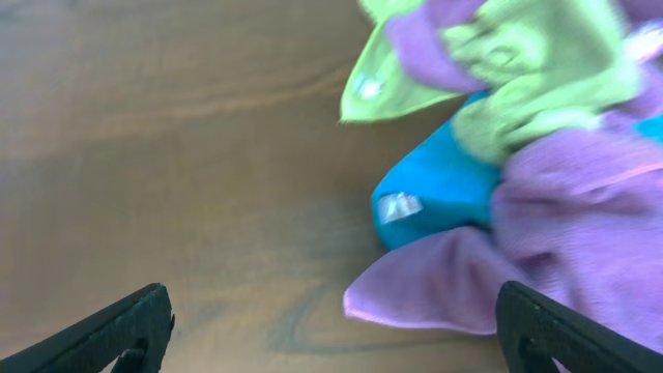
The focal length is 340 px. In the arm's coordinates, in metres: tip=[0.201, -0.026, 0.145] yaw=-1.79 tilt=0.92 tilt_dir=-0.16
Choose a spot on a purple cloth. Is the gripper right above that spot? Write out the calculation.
Purple cloth: pixel (574, 239)
Going straight down, the gripper lands at: (348, 342)
Error right in the picture ≈ 0.126 m
Error up in the picture ≈ 0.046 m
Picture right, in the arm's axes = (cos(yaw), sin(yaw)) = (cos(-1.79), sin(-1.79)) = (-0.217, -0.976)
Picture up, in the arm's axes = (-sin(yaw), cos(yaw)) = (0.976, -0.217)
Move = error right × picture right + error up × picture up = 0.126 × (-0.217, -0.976) + 0.046 × (0.976, -0.217) = (0.018, -0.133) m
Goal = tip + move = (0.201, -0.026) + (0.018, -0.133) = (0.219, -0.159) m
Length of the move = √(0.018² + (-0.133)²) = 0.134 m
Lined up (within 0.02 m)? 0.134 ≥ 0.02, so no
